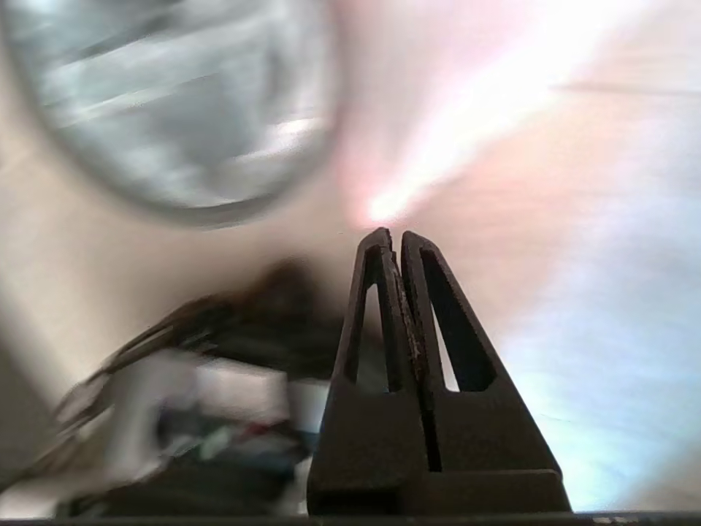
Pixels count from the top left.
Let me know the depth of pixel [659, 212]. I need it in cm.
62.7
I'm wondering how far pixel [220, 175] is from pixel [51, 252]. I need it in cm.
57.7
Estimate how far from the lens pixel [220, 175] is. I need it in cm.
41.9
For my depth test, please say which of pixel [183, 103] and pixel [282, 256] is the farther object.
pixel [282, 256]
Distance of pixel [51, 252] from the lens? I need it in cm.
82.4
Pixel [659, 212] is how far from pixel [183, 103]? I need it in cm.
61.3
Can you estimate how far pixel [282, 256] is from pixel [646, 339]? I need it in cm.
60.6
